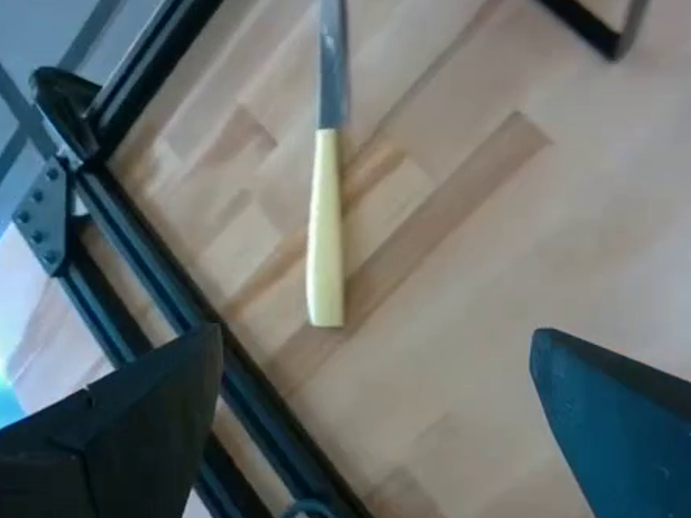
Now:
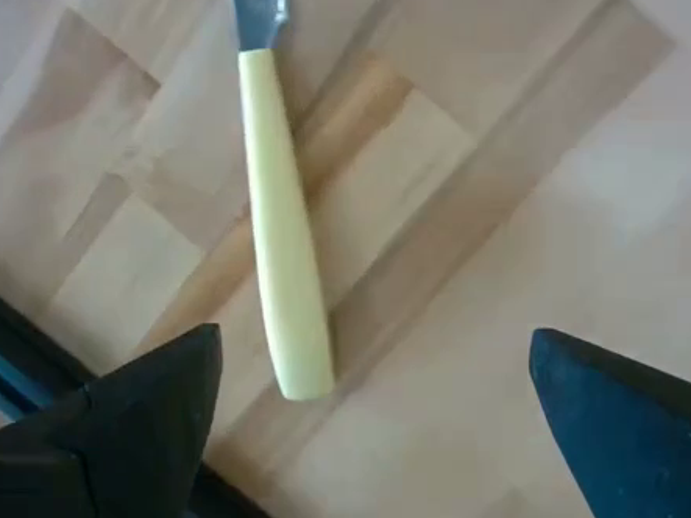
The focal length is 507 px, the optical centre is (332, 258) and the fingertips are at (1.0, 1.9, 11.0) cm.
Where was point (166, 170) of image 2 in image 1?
[272, 190]
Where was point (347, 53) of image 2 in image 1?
[374, 134]
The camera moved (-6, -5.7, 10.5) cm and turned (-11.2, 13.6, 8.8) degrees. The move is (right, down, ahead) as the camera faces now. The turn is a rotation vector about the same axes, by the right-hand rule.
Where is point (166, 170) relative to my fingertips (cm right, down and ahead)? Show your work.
Same point in image 1: (272, 190)
Lens distortion: small
With the camera's turn undone = (272, 190) rotated by (11.2, -13.6, -8.8) degrees = (119, 98)
Parallax in y = 98 - 170 = -72 px
Pixels from centre = 98 - 258 = -160 px
Depth = (focal length * move down - pixels from centre * move ahead) / parallax = (507 * (-5.7) - (-160) * 10.5) / (-72) = (-2889.9 - (-1680)) / (-72) = -1209.9 / (-72) = 16.8 cm
Right of the camera = (x - centre x) * depth / focal length = (166 - 332) * 16.8 / 507 = -5.5 cm
Down from the camera = (y - centre y) * depth / focal length = (170 - 258) * 16.8 / 507 = -2.9 cm
Offset = (right, down, depth) - fingertips = (-5.5, -2.9, 16.8) - (1.0, 1.9, 11.0) = (-6.5, -4.8, 5.8) cm
Would closing now pinch that exact spot? no
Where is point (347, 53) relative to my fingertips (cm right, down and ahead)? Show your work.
Same point in image 1: (374, 134)
Lens distortion: small
With the camera's turn undone = (374, 134) rotated by (11.2, -13.6, -8.8) degrees = (222, 24)
Parallax in x = 222 - 347 = -125 px
Pixels from centre = 222 - 332 = -110 px
Depth = (focal length * move right - pixels from centre * move ahead) / parallax = (507 * (-6) - (-110) * 10.5) / (-125) = (-3042 - (-1155)) / (-125) = -1887 / (-125) = 15.1 cm
Right of the camera = (x - centre x) * depth / focal length = (347 - 332) * 15.1 / 507 = 0.4 cm
Down from the camera = (y - centre y) * depth / focal length = (53 - 258) * 15.1 / 507 = -6.1 cm
Offset = (right, down, depth) - fingertips = (0.4, -6.1, 15.1) - (1.0, 1.9, 11.0) = (-0.6, -8.0, 4.1) cm
Would closing now pinch that exact spot? no
